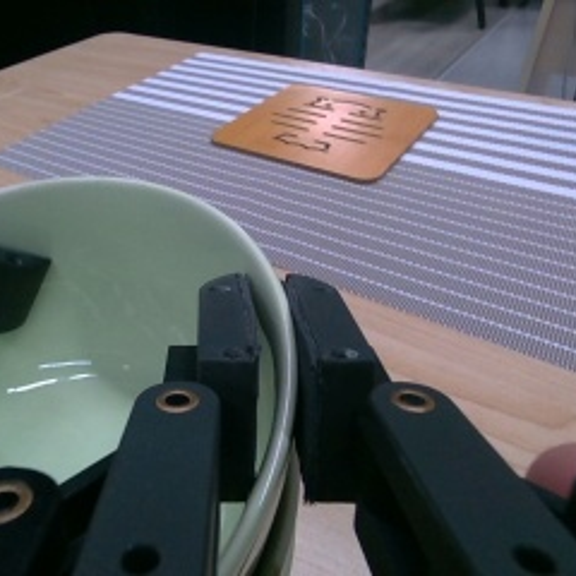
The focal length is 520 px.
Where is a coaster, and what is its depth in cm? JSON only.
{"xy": [327, 130], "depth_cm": 40.3}
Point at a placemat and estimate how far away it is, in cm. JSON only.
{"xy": [493, 226], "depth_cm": 30.1}
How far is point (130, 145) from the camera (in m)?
0.412
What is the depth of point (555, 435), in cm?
19.7
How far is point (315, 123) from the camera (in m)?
0.415
